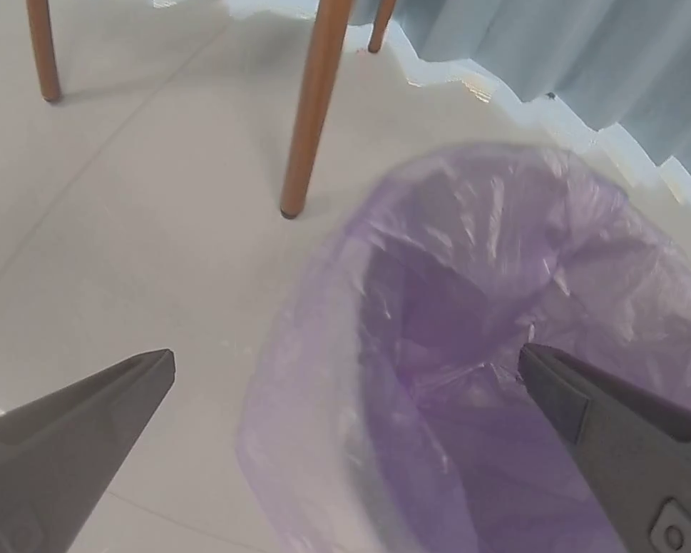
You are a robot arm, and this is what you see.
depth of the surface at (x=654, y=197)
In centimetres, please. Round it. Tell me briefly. I'd estimate 66 centimeters.
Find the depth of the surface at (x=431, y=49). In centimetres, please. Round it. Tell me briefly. It's roughly 58 centimeters from the lens.
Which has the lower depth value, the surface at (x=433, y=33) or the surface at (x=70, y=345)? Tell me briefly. The surface at (x=70, y=345) is nearer.
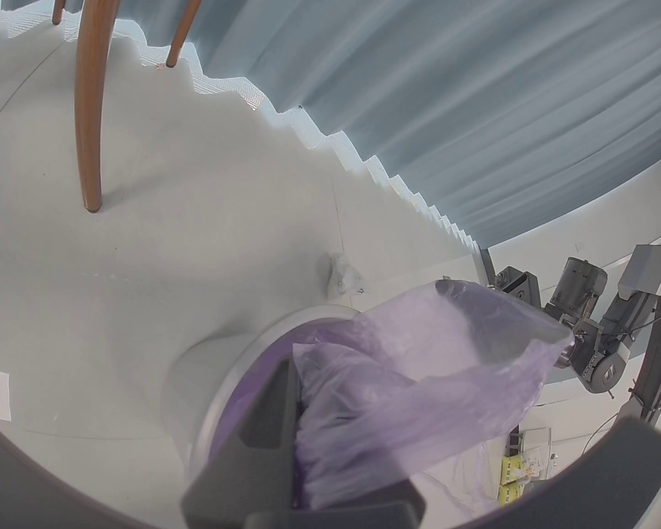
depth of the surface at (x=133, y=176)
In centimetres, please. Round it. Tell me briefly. I'd estimate 29 centimeters.
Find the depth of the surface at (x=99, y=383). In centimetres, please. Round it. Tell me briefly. It's roughly 20 centimeters from the lens.
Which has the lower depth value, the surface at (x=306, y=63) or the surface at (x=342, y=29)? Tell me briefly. The surface at (x=342, y=29) is nearer.
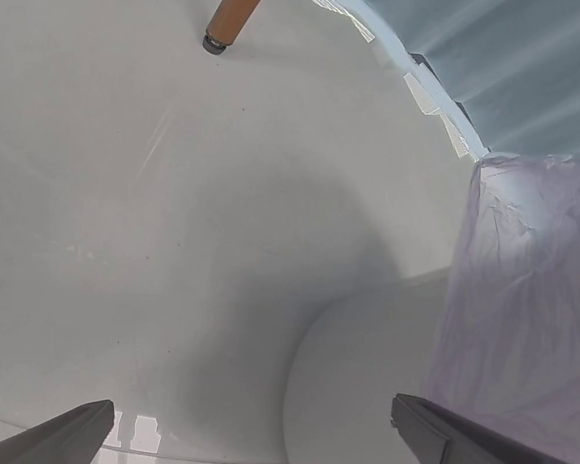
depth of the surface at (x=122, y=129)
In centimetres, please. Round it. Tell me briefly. I'd estimate 18 centimeters.
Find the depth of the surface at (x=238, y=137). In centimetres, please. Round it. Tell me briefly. It's roughly 24 centimeters from the lens.
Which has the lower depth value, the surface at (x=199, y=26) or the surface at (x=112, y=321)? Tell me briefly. The surface at (x=112, y=321) is nearer.
